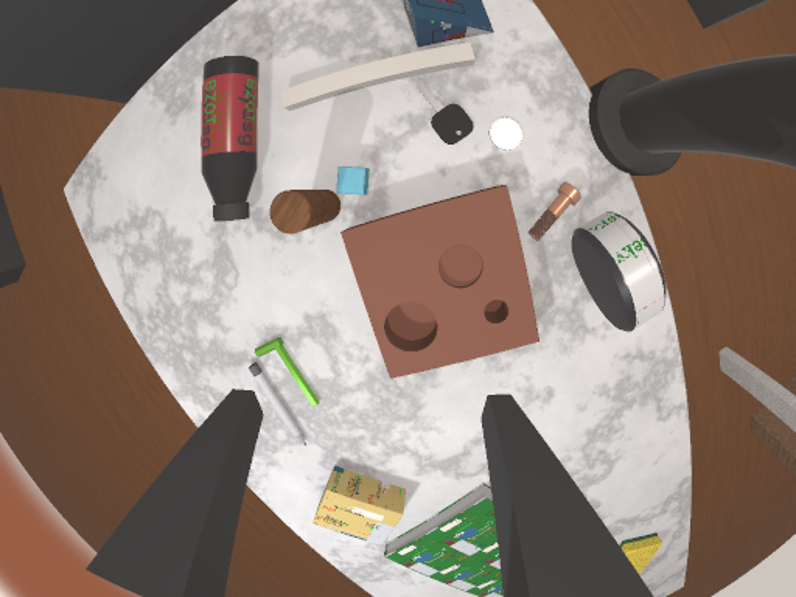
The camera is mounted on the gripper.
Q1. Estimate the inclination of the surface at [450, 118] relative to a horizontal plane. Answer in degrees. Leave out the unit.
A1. 0

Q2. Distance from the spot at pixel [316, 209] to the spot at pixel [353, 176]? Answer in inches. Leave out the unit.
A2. 2.0

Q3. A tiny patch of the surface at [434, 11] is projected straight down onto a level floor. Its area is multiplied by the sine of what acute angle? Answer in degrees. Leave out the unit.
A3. 49

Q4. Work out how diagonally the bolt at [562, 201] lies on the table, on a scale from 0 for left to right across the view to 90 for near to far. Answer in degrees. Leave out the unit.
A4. 51

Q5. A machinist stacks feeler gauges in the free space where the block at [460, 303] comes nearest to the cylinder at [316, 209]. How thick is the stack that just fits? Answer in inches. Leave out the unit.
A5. 0.5

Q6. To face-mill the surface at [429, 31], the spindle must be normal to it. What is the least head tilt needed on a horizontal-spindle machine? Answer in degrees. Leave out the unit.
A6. 0

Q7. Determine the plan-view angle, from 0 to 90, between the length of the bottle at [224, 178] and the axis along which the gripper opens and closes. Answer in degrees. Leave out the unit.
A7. 90

